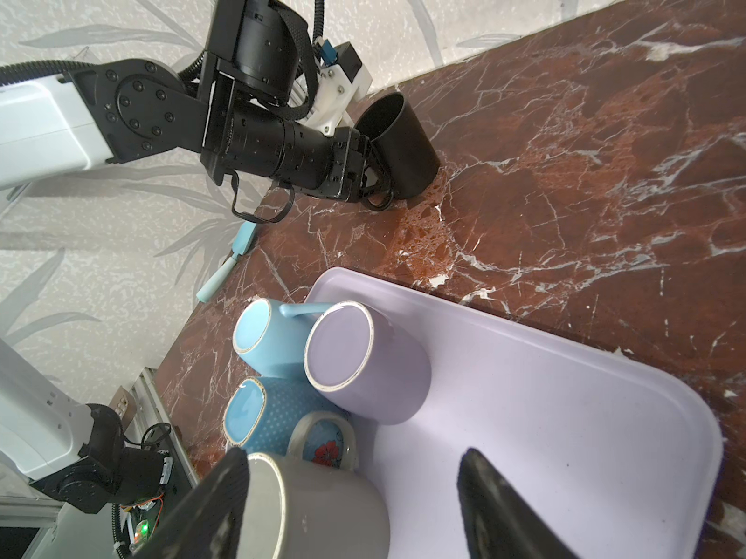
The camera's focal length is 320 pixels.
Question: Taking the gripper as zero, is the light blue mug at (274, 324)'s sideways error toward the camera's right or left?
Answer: left

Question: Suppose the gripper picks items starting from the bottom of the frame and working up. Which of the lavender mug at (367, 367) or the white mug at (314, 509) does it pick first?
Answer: the white mug

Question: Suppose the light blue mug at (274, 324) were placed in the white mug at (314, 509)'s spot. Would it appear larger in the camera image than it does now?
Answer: yes

